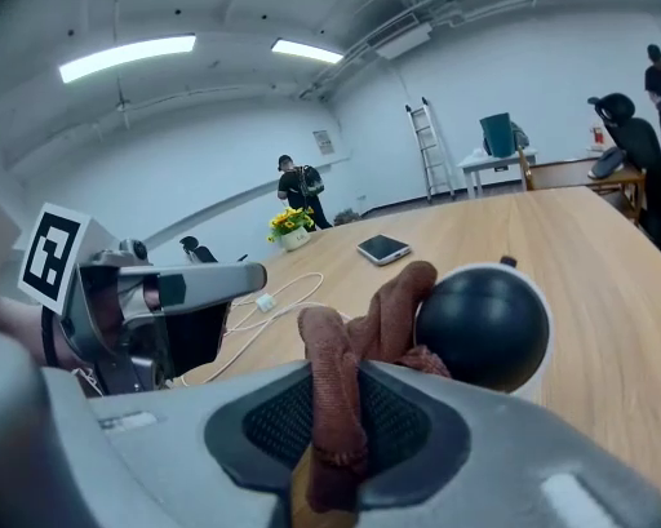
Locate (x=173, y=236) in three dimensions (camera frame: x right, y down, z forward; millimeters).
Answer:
(-2099, -355, 2219)

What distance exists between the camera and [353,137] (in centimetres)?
396.4

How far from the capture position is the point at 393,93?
2.928m

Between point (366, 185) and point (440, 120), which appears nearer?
point (440, 120)

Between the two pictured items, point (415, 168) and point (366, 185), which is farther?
point (366, 185)

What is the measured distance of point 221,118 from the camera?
2426 mm

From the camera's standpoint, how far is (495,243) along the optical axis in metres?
0.260

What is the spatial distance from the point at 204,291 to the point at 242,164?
130.41 inches

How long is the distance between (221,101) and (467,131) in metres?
4.108

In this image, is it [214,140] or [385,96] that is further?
[385,96]

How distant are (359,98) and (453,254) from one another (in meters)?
4.698

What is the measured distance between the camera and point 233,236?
2.741 m

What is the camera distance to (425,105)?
2639 mm

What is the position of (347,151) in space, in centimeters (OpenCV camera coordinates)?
(39.3, -267.4, 423.0)

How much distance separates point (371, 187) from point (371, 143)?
998 mm

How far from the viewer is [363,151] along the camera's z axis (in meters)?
3.994

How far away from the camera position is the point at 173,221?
2.183 metres
